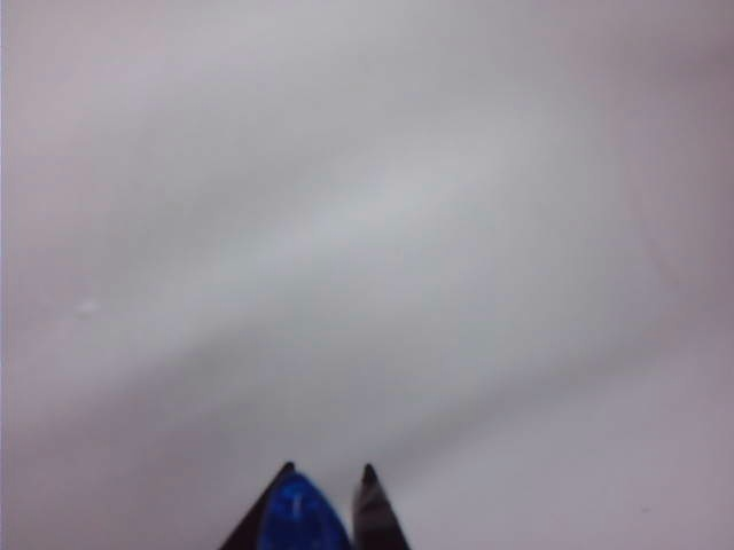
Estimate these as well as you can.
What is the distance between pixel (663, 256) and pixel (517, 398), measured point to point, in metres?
0.067 m
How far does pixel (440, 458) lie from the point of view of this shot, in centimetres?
17.4 cm
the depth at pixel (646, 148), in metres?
0.169 m
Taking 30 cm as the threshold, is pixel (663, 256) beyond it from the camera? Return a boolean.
false
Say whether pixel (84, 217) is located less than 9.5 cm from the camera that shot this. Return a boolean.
false
